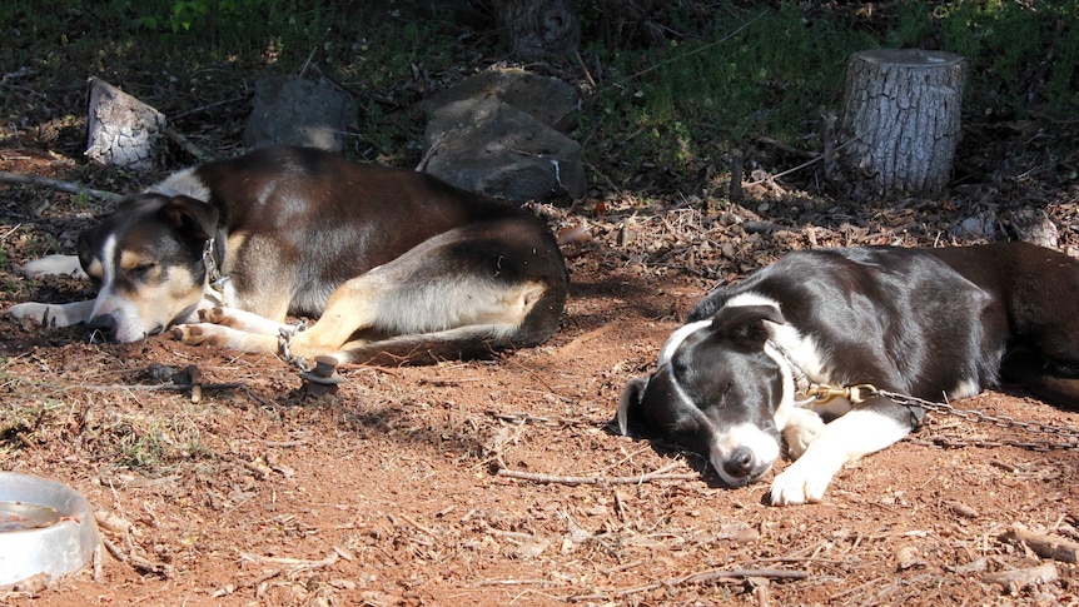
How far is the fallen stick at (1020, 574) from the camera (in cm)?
384.8
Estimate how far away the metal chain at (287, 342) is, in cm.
646.5
